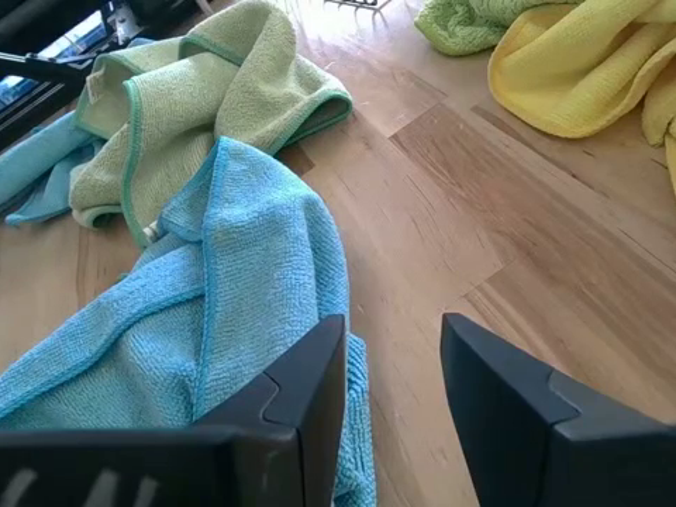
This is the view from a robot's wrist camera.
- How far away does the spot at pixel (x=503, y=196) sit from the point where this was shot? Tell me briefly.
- About 8.1 in.
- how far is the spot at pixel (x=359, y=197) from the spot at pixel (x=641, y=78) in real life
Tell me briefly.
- Approximately 5.4 in.
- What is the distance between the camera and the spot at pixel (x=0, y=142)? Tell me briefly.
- About 22.4 in from the camera.
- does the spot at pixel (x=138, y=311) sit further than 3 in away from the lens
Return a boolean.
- true
